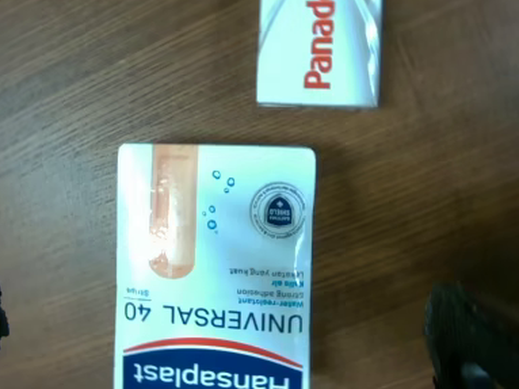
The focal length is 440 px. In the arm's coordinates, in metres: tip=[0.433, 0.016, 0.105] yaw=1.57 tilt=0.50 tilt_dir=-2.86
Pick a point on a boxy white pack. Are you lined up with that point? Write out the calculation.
Boxy white pack: at (213, 199)
Where the gripper would land: (243, 236)
Offset right in the image: about -0.012 m
Offset up in the image: about 0.014 m
Image right, in the arm's axes = (cos(yaw), sin(yaw)) = (cos(1.57), sin(1.57)) = (0.001, 1.000)
Image up, in the arm's axes = (-sin(yaw), cos(yaw)) = (-1.000, 0.001)
Move = offset right * image right + offset up * image up = -0.012 * (0.001, 1.000) + 0.014 * (-1.000, 0.001) = (-0.014, -0.012) m
New position = tip + move = (0.433, 0.016) + (-0.014, -0.012) = (0.419, 0.004) m
Distance to move = sqrt((-0.014)^2 + (-0.012)^2) = 0.018 m
Lined up (within 0.02 m)? 0.018 < 0.02, so yes
